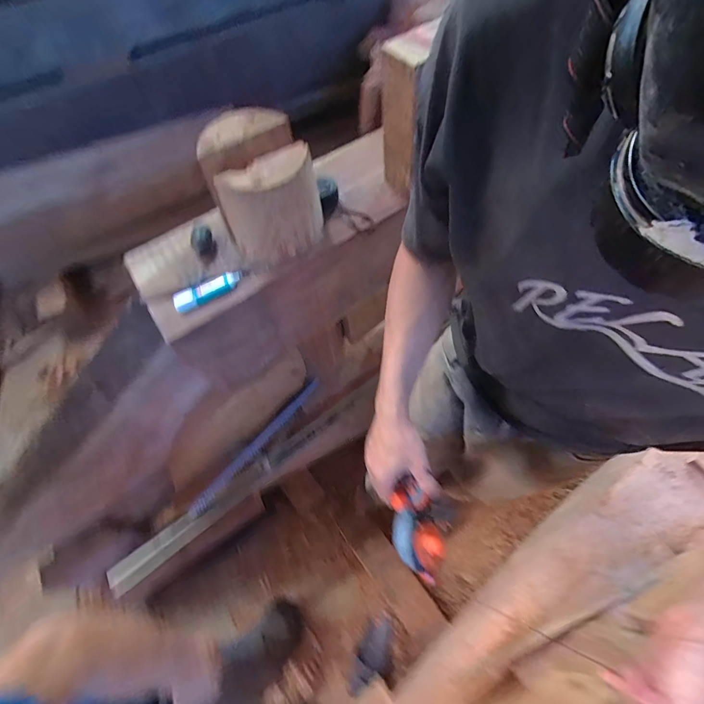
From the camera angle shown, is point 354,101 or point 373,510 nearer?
point 373,510

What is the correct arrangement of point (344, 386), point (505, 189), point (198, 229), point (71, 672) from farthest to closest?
point (344, 386)
point (198, 229)
point (71, 672)
point (505, 189)

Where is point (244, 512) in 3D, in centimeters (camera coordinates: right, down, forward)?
(-36.3, 54.4, 125.3)

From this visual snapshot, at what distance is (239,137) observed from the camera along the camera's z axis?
628mm

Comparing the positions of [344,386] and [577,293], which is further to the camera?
[344,386]

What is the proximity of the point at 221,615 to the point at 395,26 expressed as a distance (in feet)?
9.235

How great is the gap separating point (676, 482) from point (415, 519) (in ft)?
2.817

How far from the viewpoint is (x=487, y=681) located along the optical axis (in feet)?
2.579

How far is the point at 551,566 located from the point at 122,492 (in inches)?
44.94

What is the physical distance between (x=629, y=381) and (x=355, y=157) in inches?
27.62

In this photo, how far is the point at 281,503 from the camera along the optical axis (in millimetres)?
1338

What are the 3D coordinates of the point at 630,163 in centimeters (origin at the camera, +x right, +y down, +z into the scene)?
(15.1, -10.2, 20.0)

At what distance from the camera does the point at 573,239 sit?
24.0cm

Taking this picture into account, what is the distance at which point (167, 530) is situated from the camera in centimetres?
99.1

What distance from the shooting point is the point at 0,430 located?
175.0cm

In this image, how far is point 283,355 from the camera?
35.14 inches

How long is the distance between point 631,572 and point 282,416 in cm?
94.8

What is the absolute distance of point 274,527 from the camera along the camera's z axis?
1.323 m

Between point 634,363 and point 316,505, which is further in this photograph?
point 316,505

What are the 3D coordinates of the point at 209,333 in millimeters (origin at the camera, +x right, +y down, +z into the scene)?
(-258, -34, 669)

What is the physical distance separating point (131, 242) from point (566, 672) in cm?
251.2

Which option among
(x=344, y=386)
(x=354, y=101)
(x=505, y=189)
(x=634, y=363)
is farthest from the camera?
(x=354, y=101)

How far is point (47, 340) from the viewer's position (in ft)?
6.024
